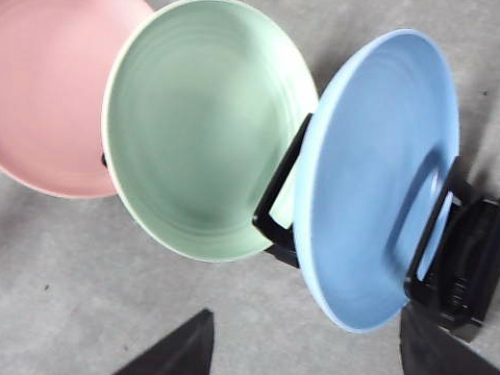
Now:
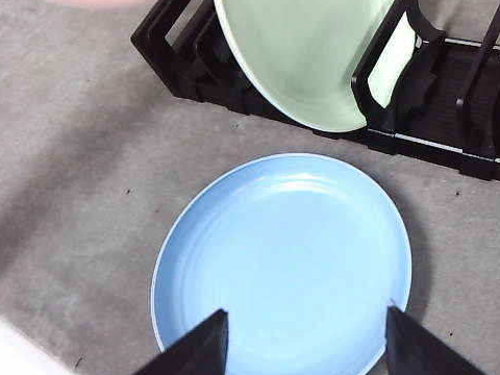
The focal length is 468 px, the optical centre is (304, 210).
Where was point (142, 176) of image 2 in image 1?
[60, 271]
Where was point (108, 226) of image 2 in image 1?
[27, 324]
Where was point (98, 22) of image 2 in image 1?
hidden
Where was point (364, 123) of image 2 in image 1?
[269, 244]
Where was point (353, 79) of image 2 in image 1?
[254, 217]
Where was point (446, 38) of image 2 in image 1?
hidden
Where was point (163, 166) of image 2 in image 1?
[81, 261]
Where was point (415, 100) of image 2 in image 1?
hidden
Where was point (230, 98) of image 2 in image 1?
hidden
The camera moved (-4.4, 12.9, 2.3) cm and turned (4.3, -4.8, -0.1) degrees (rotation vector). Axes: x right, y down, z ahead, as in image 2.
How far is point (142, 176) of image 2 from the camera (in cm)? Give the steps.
In image 1: (60, 271)
Lens distortion: small
With the camera's turn undone = (60, 271) rotated by (-4.3, 4.8, 0.1) degrees = (105, 304)
Shift in y = 304 − 176 = 128 px
Pixels from centre = 304 − 210 = 94 px
Depth = (focal length × move down − pixels from centre × move ahead) / shift = (468 × 12.9 − 94 × 2.3) / 128 = (6037.2 − 216.2) / 128 = 5821 / 128 = 45.5 cm
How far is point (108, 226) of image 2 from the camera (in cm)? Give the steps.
In image 1: (27, 324)
Lens distortion: small
With the camera's turn undone = (27, 324) rotated by (-4.3, 4.8, 0.1) degrees = (72, 356)
Shift in y = 356 − 226 = 130 px
Pixels from centre = 356 − 210 = 146 px
Depth = (focal length × move down − pixels from centre × move ahead) / shift = (468 × 12.9 − 146 × 2.3) / 130 = (6037.2 − 335.8) / 130 = 5701.4 / 130 = 43.9 cm
